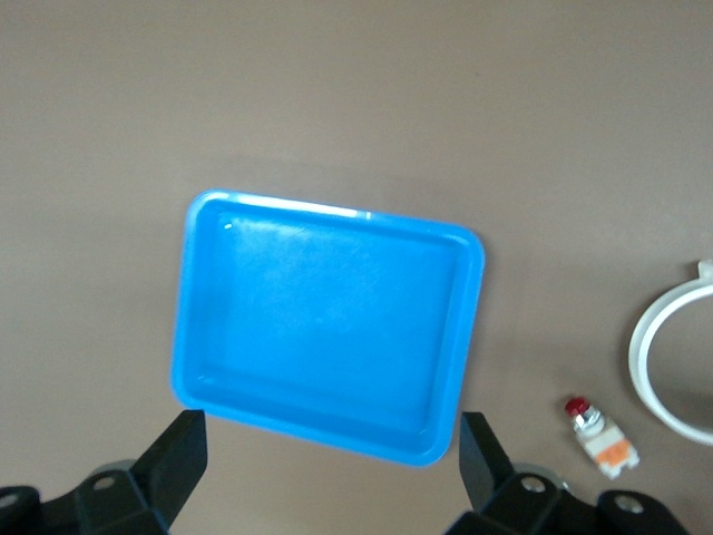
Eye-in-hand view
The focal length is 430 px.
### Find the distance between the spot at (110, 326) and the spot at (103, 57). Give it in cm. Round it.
Roughly 33 cm.

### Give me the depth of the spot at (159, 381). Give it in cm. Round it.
Close to 55 cm.

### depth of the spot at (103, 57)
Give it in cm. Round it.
It's roughly 52 cm from the lens.

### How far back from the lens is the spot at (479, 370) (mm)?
Approximately 476 mm.

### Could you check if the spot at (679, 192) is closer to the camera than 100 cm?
Yes

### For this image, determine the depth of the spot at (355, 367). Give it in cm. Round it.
I'd say 50 cm.

